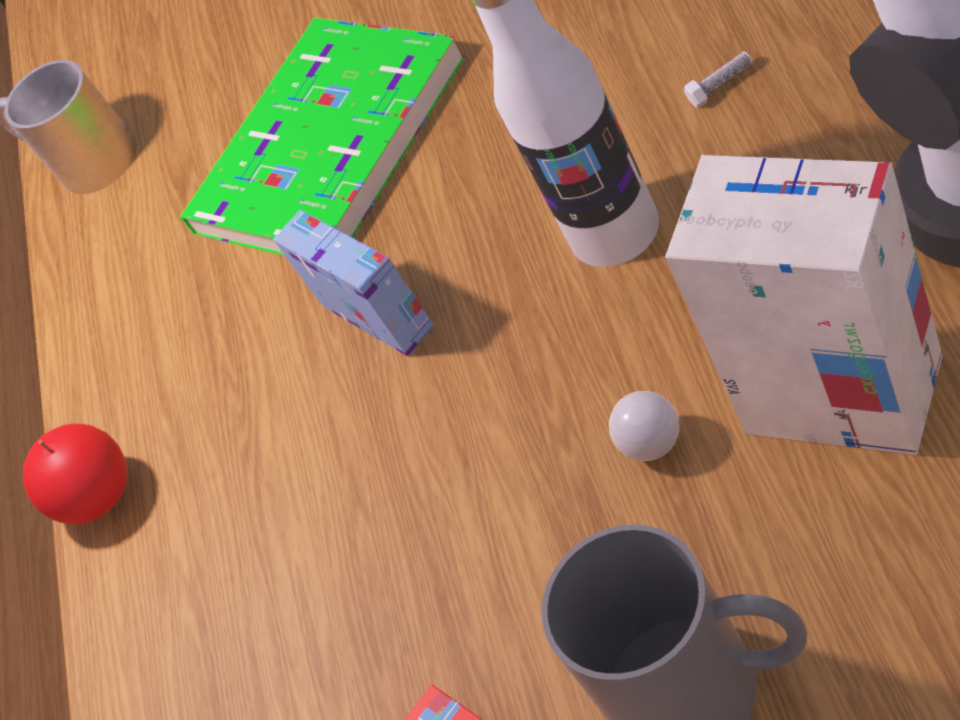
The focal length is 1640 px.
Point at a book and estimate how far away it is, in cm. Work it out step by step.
Pixel: (324, 132)
Edge pixels: (253, 247), (398, 29)
Apparent size = sqrt((398 - 253)^2 + (247 - 29)^2) = 262 px
Real size: about 19.7 cm
Distance from the camera = focal length * real size / apparent size = 1640 * 19.7 / 262 = 123.3 cm
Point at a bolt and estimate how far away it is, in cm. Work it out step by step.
Pixel: (715, 80)
Edge pixels: (689, 98), (748, 56)
Apparent size = sqrt((748 - 689)^2 + (98 - 56)^2) = 72 px
Real size: about 4.9 cm
Distance from the camera = focal length * real size / apparent size = 1640 * 4.9 / 72 = 111.6 cm
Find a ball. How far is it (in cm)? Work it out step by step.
Pixel: (644, 425)
Edge pixels: (609, 426), (678, 426)
Apparent size = 678 - 609 = 69 px
Real size: about 3.8 cm
Distance from the camera = focal length * real size / apparent size = 1640 * 3.8 / 69 = 90.3 cm
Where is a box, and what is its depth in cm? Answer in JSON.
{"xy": [809, 299], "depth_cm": 78.7}
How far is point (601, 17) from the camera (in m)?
1.164
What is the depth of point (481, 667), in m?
0.905
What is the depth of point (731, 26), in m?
1.112
